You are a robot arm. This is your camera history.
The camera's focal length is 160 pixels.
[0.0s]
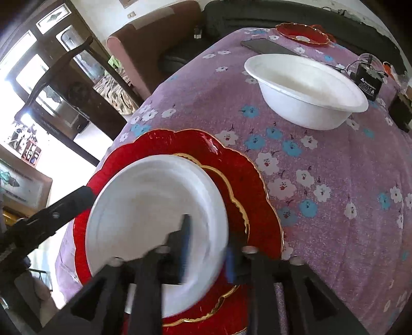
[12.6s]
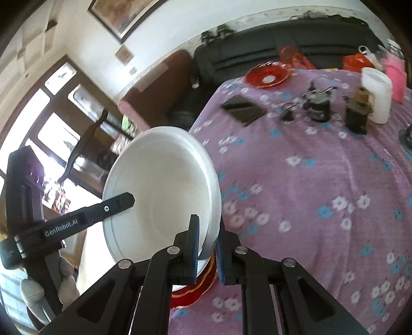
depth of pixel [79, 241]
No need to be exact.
The camera sees pixel [79, 241] at a depth of 201cm.
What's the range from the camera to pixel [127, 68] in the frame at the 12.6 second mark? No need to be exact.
The distance between the lens and pixel [127, 68] in the frame at the 12.6 second mark is 182cm.
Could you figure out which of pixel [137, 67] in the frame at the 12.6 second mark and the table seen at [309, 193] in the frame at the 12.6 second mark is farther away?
Depth comparison of pixel [137, 67] in the frame at the 12.6 second mark and the table seen at [309, 193] in the frame at the 12.6 second mark: the farther is pixel [137, 67] in the frame at the 12.6 second mark.
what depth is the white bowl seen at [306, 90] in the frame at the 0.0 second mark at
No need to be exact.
The white bowl seen at [306, 90] in the frame at the 0.0 second mark appears at a camera distance of 17cm.
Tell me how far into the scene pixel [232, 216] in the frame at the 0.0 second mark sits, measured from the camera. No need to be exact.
Pixel [232, 216] in the frame at the 0.0 second mark sits 11cm from the camera.
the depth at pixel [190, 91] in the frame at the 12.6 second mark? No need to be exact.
The distance between the camera and pixel [190, 91] in the frame at the 12.6 second mark comes out to 136cm.
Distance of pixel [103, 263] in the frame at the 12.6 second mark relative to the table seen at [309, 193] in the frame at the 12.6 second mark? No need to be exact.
The table seen at [309, 193] in the frame at the 12.6 second mark and pixel [103, 263] in the frame at the 12.6 second mark are 226cm apart.
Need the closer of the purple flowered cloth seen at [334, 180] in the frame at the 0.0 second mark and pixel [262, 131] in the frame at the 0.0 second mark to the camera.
Of the purple flowered cloth seen at [334, 180] in the frame at the 0.0 second mark and pixel [262, 131] in the frame at the 0.0 second mark, the shallower in depth is the purple flowered cloth seen at [334, 180] in the frame at the 0.0 second mark.
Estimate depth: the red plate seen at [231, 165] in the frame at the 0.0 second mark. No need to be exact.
The z-distance from the camera to the red plate seen at [231, 165] in the frame at the 0.0 second mark is 12cm.
